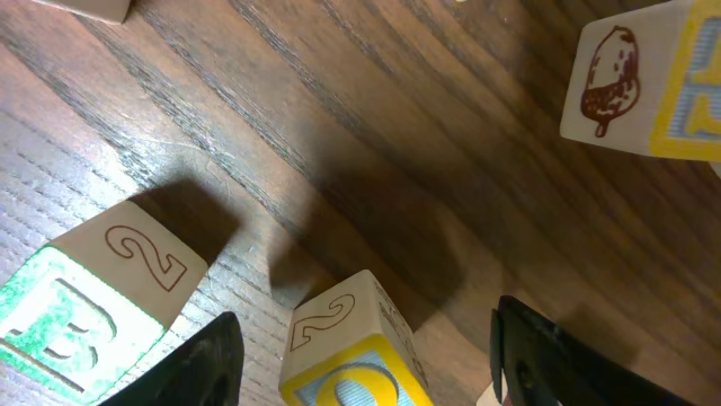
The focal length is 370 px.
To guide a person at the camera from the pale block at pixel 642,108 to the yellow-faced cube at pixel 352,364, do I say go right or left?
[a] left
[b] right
[a]
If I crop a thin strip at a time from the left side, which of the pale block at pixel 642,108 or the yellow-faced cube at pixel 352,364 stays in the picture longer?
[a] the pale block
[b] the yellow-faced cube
[a]
